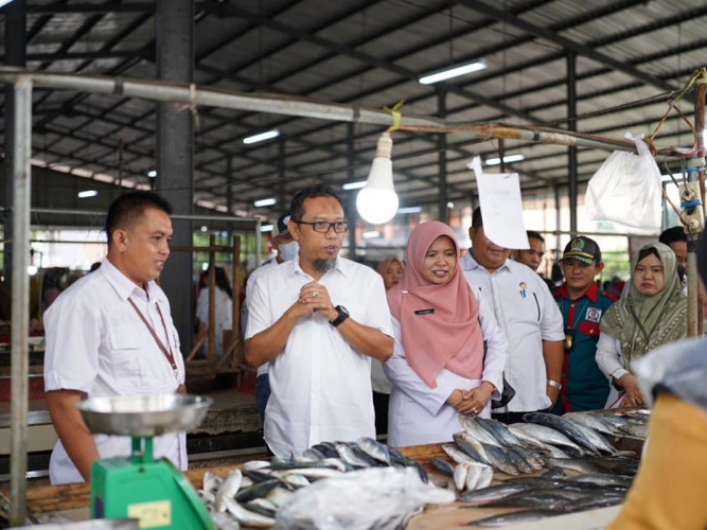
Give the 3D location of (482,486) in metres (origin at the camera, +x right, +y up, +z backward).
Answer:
(0.41, -0.70, -2.34)

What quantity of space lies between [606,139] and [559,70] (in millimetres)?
13000

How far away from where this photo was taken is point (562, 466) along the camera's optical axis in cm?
263

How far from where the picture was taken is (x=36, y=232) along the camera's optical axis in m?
23.2

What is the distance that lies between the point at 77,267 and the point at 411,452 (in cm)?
1839

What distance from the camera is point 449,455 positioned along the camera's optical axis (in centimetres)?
267

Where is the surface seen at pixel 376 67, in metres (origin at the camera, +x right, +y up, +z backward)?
(0.52, 4.38, -16.46)

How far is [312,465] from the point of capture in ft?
7.42

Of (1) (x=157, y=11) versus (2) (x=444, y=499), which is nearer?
(2) (x=444, y=499)

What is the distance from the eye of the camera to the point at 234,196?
30421 mm

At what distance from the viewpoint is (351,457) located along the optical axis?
7.72 feet

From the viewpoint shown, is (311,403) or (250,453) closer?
(311,403)

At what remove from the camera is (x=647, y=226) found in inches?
128

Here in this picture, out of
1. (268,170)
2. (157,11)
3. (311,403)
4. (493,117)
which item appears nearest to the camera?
(311,403)

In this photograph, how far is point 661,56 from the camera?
44.6 feet

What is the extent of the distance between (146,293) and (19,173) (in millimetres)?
911

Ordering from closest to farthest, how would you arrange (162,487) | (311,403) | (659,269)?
(162,487)
(311,403)
(659,269)

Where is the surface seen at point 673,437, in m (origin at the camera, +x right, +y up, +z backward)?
(0.54, -0.29, -1.25)

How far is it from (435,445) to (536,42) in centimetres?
1294

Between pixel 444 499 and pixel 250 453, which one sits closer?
pixel 444 499

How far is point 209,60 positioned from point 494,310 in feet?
48.6

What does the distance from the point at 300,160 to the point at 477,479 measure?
22.5 m

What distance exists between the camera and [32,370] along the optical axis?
7.17 metres
